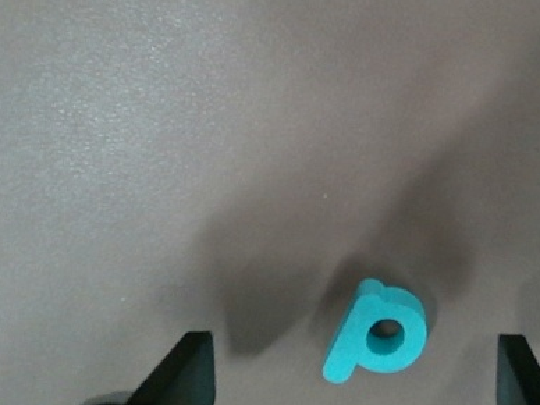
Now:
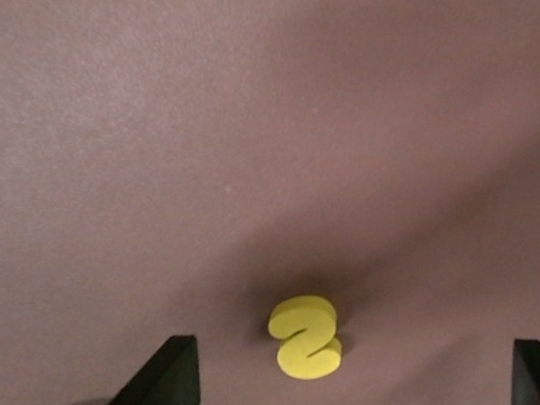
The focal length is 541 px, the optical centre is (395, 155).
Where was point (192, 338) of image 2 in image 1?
on the gripper
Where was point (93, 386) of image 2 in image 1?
out of view
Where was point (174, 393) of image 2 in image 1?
on the gripper
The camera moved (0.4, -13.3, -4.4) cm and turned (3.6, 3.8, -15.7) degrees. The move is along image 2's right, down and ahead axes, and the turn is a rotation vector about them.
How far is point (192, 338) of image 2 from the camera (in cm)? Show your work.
Match in image 1: it moves with the camera, so can't triangulate
Depth by eye ≈ 14.6 cm
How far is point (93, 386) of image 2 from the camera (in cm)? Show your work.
Match in image 1: out of view, so can't triangulate
Depth by eye ≈ 17.2 cm
